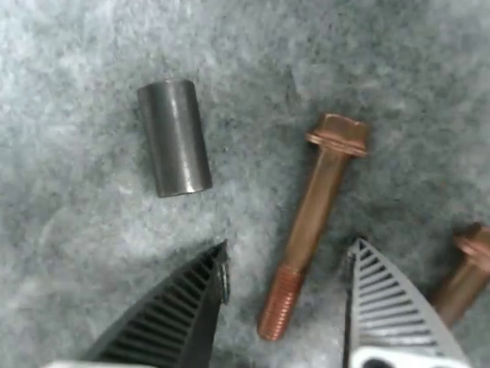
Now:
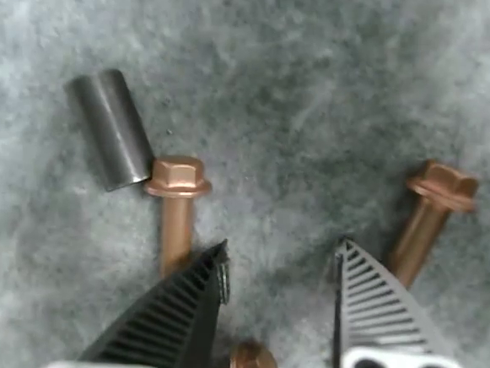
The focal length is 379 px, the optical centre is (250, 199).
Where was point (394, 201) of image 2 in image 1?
[436, 256]
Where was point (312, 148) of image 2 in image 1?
[364, 190]
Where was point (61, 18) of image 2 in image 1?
[143, 22]
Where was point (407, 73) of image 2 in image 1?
[470, 136]
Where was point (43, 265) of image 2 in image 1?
[69, 258]
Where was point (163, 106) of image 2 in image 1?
[225, 124]
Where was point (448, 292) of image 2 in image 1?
[472, 354]
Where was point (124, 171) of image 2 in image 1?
[180, 181]
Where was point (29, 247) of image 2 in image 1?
[60, 237]
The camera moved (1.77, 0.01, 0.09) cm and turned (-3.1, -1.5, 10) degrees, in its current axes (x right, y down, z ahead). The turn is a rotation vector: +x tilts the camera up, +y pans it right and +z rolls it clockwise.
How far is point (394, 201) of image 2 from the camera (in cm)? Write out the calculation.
Match in image 1: (436, 256)
Lens distortion: small
With the camera's turn undone = (436, 256) rotated by (3.1, 1.5, -10) degrees = (453, 202)
Shift in x = 453 - 394 = 59 px
Pixels from centre = 453 - 250 = 203 px
Depth = (focal length * move right - pixels from centre * move ahead) / shift = (379 * 1.77 - 203 * 0.09) / 59 = (670.83 - 18.27) / 59 = 652.56 / 59 = 11.1 cm
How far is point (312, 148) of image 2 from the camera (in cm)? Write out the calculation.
Match in image 1: (364, 190)
Lens distortion: small
With the camera's turn undone = (364, 190) rotated by (3.1, 1.5, -10) degrees = (370, 149)
Shift in x = 370 - 312 = 58 px
Pixels from centre = 370 - 250 = 120 px
Depth = (focal length * move right - pixels from centre * move ahead) / shift = (379 * 1.77 - 120 * 0.09) / 58 = (670.83 - 10.8) / 58 = 660.03 / 58 = 11.4 cm
